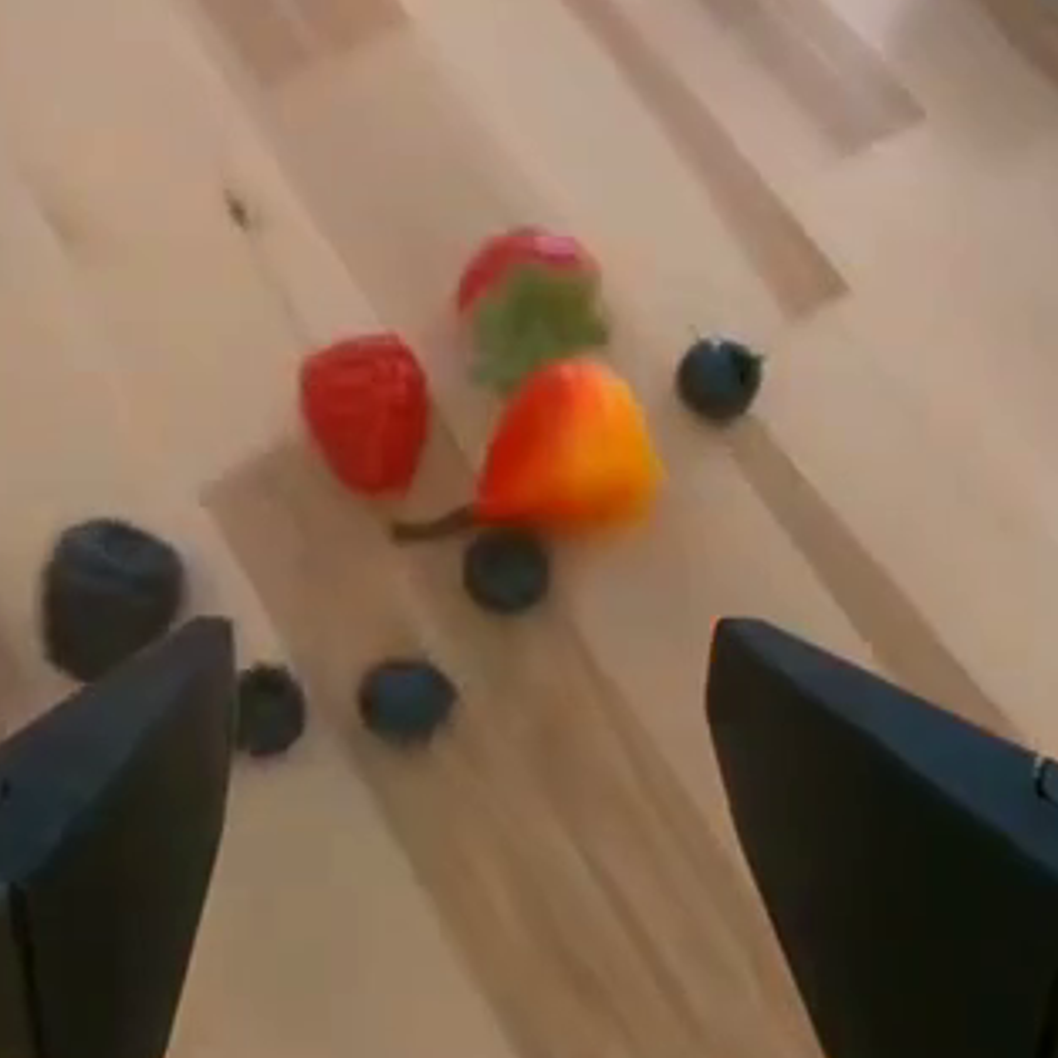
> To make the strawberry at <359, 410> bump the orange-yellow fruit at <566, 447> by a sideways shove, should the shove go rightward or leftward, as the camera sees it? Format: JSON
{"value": "rightward"}
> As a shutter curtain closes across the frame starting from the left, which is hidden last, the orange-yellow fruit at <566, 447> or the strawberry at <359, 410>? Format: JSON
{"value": "the orange-yellow fruit"}
